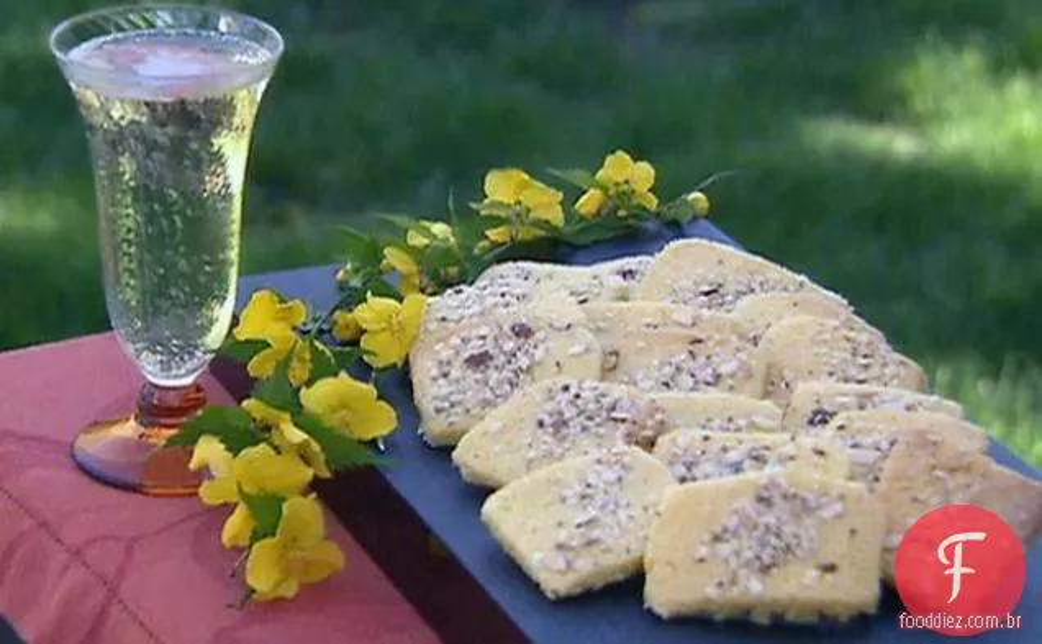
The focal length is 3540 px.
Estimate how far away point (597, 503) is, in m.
1.08
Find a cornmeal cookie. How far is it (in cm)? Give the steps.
Pixel: (765, 549)
Endpoints: (644, 556), (880, 544)
Span in the image = √((880 − 644)² + (556 − 544)²) = 236 px
True span ≈ 7.0 cm
Depth = focal length × true span ÷ span in the image = 3540 × 7.0 ÷ 236 = 105.0 cm
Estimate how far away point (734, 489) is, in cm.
106.1
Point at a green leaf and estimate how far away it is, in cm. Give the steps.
Pixel: (220, 428)
Endpoints: (167, 439), (259, 433)
Span in the image = √((259 − 167)² + (439 − 433)²) = 92 px
True span ≈ 2.9 cm
Depth = focal length × true span ÷ span in the image = 3540 × 2.9 ÷ 92 = 111.6 cm
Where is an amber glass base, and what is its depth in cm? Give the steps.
Pixel: (143, 444)
Endpoints: (90, 476), (205, 403)
Span in the image = √((205 − 90)² + (476 − 403)²) = 136 px
True span ≈ 4.6 cm
Depth = focal length × true span ÷ span in the image = 3540 × 4.6 ÷ 136 = 119.7 cm
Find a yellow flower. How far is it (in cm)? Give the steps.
Pixel: (292, 553)
Endpoints: (258, 598), (321, 508)
Span in the image = √((321 − 258)² + (598 − 508)²) = 110 px
True span ≈ 3.4 cm
Depth = focal length × true span ÷ span in the image = 3540 × 3.4 ÷ 110 = 109.4 cm
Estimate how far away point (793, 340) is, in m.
1.17
